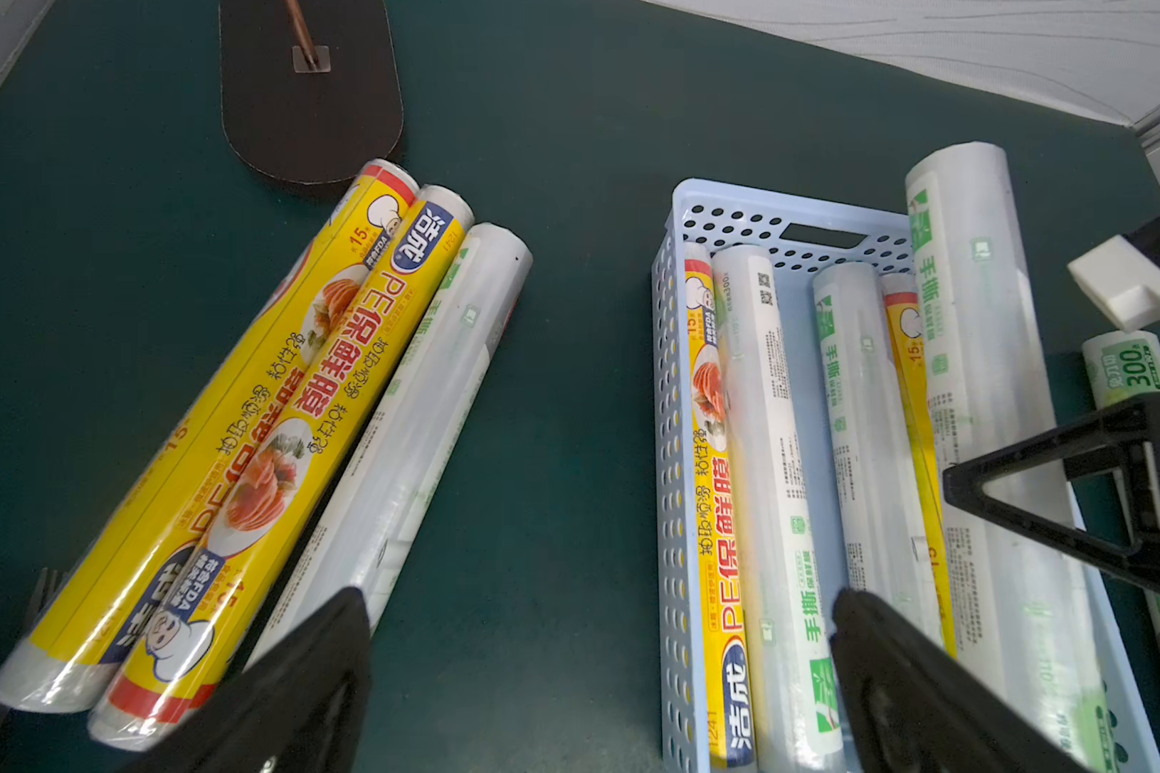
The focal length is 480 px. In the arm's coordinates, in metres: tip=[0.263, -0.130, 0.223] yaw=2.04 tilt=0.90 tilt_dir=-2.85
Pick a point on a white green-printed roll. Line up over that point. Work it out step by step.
White green-printed roll: at (976, 348)
Where the gripper would land: (529, 587)
Offset right in the image ~ 0.213 m
Offset up in the image ~ 0.107 m
Image right, in the arm's axes = (cos(yaw), sin(yaw)) = (cos(2.04), sin(2.04)) = (-0.452, 0.892)
Image up, in the arm's axes = (-sin(yaw), cos(yaw)) = (-0.892, -0.452)
Move = offset right * image right + offset up * image up = 0.213 * (-0.452, 0.892) + 0.107 * (-0.892, -0.452) = (-0.192, 0.142) m
Target = tip + move = (0.263, -0.130) + (-0.192, 0.142) = (0.071, 0.012) m
Distance to move = sqrt((-0.192)**2 + 0.142**2) = 0.239 m
Already lined up (within 0.02 m)? 0.239 >= 0.02, so no
